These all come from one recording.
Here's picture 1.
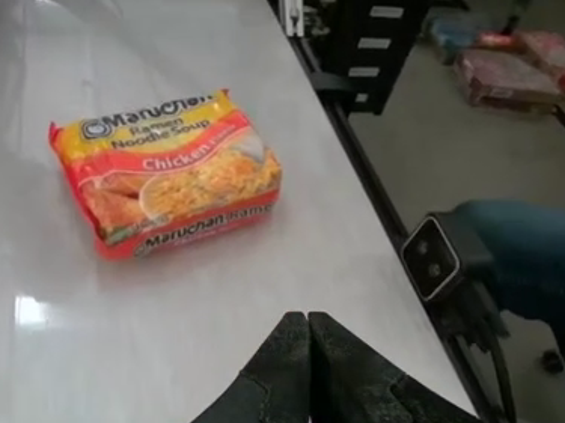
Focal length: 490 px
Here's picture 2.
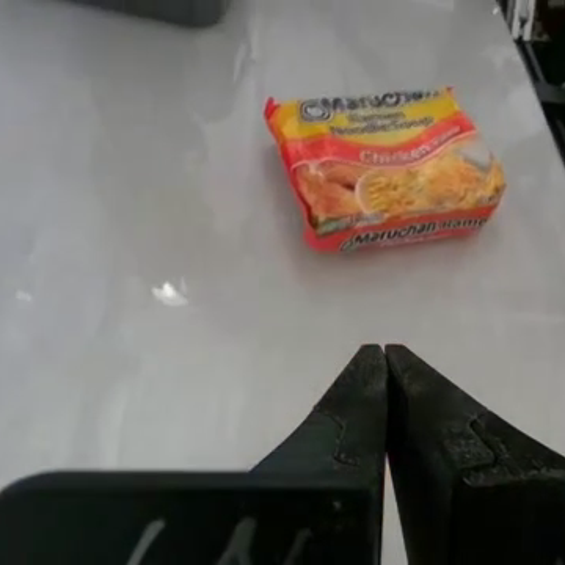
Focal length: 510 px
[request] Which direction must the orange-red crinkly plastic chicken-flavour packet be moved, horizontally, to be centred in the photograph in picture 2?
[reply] left
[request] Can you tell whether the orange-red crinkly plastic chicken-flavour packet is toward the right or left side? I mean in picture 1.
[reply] left
